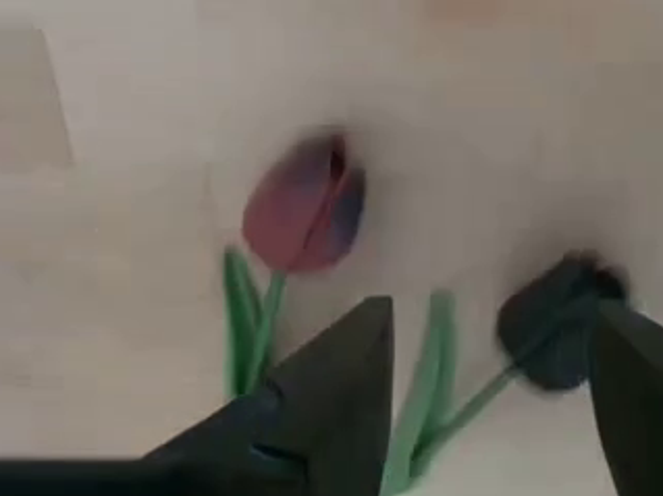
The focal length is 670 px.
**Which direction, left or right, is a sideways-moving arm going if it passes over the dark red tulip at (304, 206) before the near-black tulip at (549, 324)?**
right

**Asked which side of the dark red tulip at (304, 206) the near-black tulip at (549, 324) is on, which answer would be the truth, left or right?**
right

